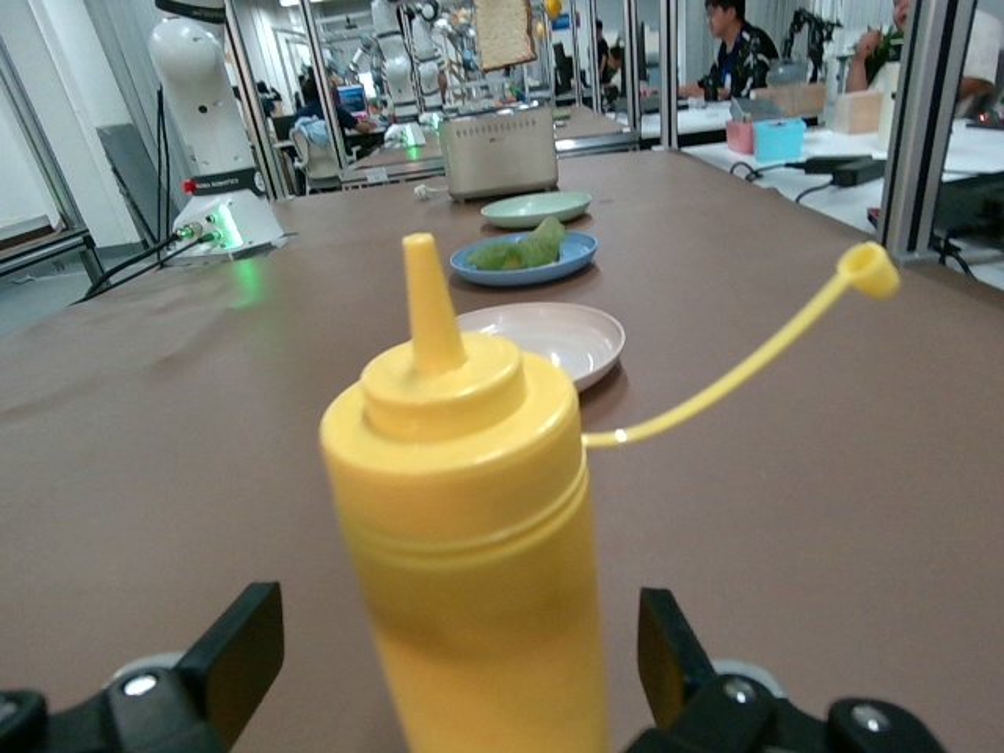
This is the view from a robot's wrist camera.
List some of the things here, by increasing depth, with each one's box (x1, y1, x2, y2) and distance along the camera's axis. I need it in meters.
1. yellow squeeze bottle: [320, 234, 609, 753], 0.120 m
2. white plate: [458, 303, 626, 392], 0.553 m
3. green vegetable: [466, 216, 566, 271], 0.779 m
4. blue plate: [450, 231, 598, 287], 0.816 m
5. black power adapter: [831, 157, 886, 188], 1.056 m
6. light green plate: [482, 191, 591, 229], 1.115 m
7. black power adapter: [791, 154, 871, 174], 1.160 m
8. silver toaster: [439, 107, 558, 201], 1.300 m
9. light blue box: [753, 118, 806, 163], 1.399 m
10. red box: [726, 121, 755, 155], 1.538 m
11. cardboard box: [831, 91, 883, 135], 1.573 m

